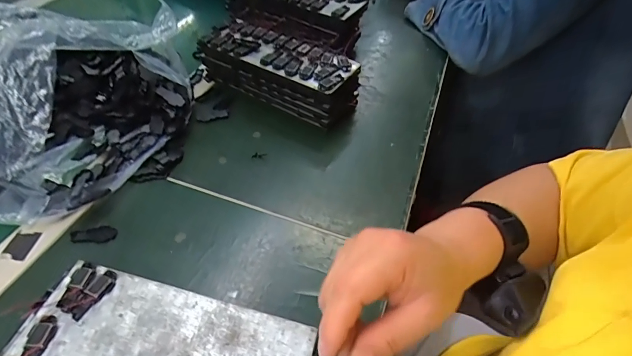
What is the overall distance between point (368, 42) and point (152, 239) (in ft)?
1.496

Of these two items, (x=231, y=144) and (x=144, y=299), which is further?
(x=231, y=144)

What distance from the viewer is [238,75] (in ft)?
1.628

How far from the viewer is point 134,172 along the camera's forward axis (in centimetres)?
40.1

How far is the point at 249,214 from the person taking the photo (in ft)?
1.238

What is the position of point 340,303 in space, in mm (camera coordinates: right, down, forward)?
(13, 68, 205)

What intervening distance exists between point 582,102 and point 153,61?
2.583 feet

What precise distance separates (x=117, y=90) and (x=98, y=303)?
0.995 feet

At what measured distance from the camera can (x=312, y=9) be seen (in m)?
0.534

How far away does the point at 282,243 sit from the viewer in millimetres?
353

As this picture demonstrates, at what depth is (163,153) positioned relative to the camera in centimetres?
41.8

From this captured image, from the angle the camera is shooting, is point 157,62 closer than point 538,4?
Yes

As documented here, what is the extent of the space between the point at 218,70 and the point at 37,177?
246 mm

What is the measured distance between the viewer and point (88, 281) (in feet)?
0.940

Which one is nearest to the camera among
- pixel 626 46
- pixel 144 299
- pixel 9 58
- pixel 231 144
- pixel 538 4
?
pixel 144 299

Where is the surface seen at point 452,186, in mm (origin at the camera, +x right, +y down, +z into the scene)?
(328, 19, 907)

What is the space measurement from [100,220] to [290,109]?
0.245 m

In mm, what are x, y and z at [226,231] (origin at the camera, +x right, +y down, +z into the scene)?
(-85, 51, 360)

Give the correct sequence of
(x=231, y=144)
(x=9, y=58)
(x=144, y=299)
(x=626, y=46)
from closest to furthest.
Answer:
(x=144, y=299) < (x=9, y=58) < (x=231, y=144) < (x=626, y=46)

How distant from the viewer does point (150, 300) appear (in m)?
0.282

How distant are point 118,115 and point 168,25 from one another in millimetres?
144

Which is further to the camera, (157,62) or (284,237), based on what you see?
(157,62)

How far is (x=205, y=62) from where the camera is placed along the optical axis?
516 mm
